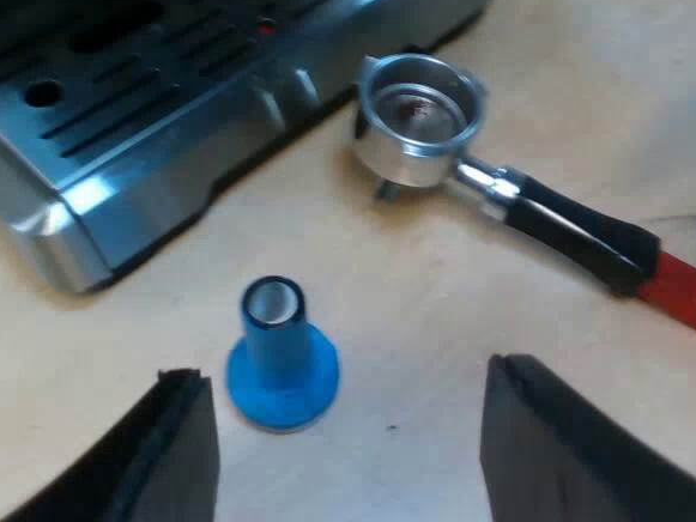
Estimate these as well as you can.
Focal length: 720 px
Jaw opening for the blue tamper at column 283, row 360 (inches)? No need to be exact.
~2 inches
Give the depth of the metal holder at column 419, row 116 relative to the camera. (Unit: inches) No need to be exact.
~14 inches
So how far is the espresso machine at column 156, row 102 from the table at column 445, row 331 (inches)? No need to be exact.
~7 inches
Okay, the blue tamper at column 283, row 360 versus the table at column 445, row 331: which one's closer to the camera?
The blue tamper
